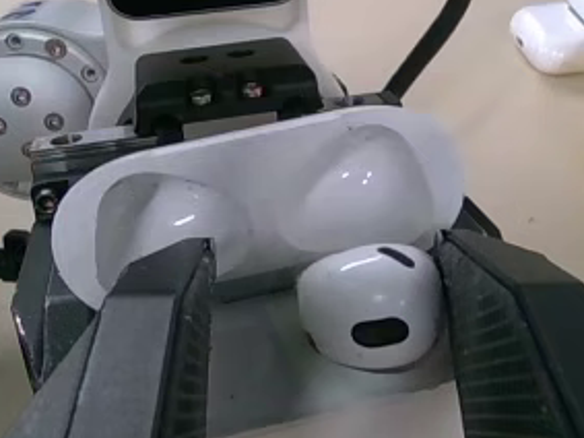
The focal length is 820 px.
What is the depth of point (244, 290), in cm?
11.0
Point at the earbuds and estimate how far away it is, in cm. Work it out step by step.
Location: (366, 306)
Edge pixels: (369, 246), (369, 370)
Span in the image = 370 - 246 = 124 px
True span ≈ 1.6 cm
Depth = focal length × true span / span in the image = 820 × 1.6 / 124 = 10.6 cm
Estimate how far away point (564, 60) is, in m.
0.396
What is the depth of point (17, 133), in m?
0.238
